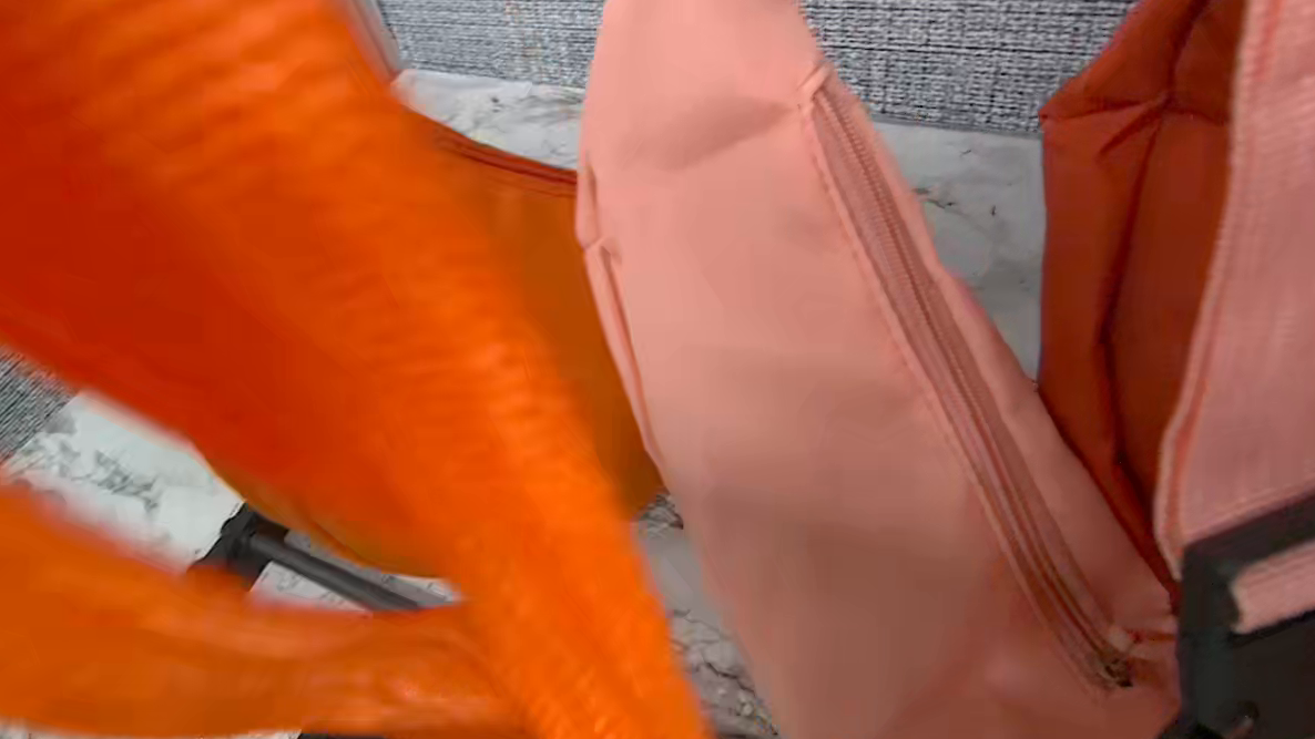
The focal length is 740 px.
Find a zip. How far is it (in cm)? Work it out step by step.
Pixel: (1019, 513)
Edges: (818, 89), (1108, 686)
Apparent span = √((1108 − 818)² + (686 − 89)²) = 664 px
Actual span ≈ 17.5 cm
Distance from the camera = focal length × actual span / apparent span = 740 × 17.5 / 664 = 19.5 cm
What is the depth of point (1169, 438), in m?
0.111
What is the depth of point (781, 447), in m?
0.216
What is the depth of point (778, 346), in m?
0.212
